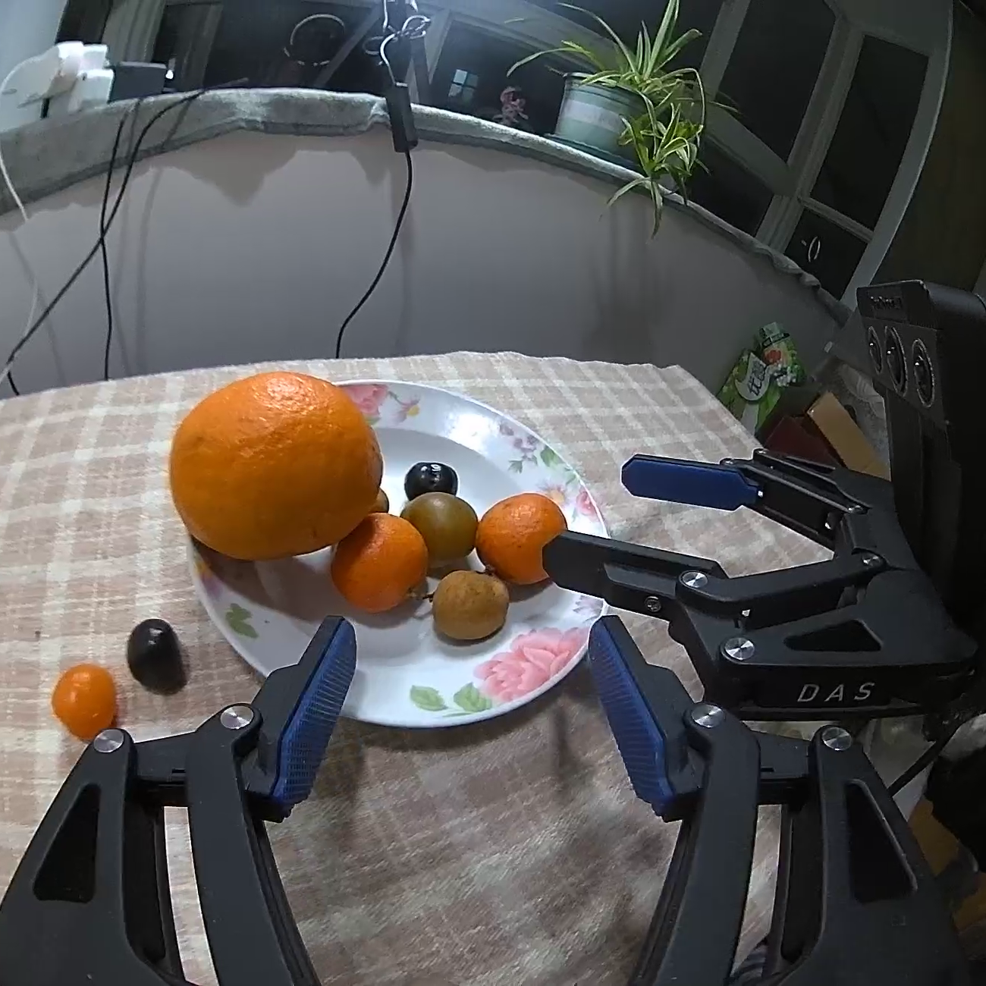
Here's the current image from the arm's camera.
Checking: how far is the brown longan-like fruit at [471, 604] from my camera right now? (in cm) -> approximately 16.9 cm
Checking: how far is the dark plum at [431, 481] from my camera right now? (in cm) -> approximately 21.5 cm
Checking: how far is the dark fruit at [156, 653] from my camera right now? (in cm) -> approximately 12.9 cm
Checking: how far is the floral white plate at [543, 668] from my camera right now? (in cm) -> approximately 15.5 cm
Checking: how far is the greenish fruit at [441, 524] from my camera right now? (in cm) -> approximately 18.8 cm
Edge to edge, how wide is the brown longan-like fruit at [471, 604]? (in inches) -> approximately 1.2 in
